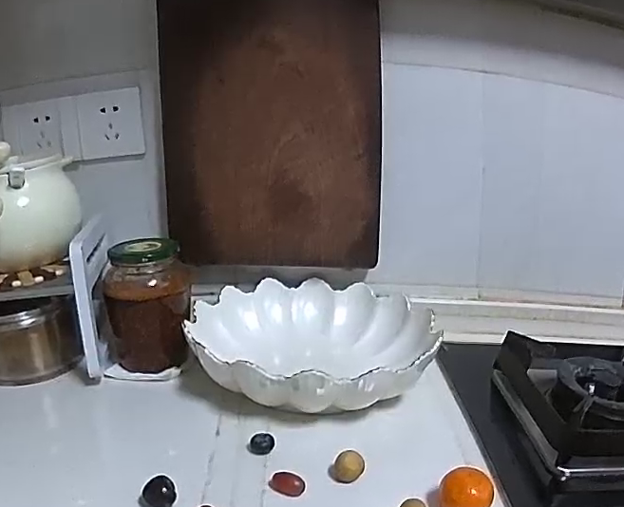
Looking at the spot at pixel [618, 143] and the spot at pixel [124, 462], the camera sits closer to the spot at pixel [124, 462].
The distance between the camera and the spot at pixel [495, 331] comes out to 0.80 meters.
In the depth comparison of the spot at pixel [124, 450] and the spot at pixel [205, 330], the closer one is the spot at pixel [124, 450].
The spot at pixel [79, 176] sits 0.73 meters from the camera.
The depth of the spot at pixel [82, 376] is 0.64 meters.
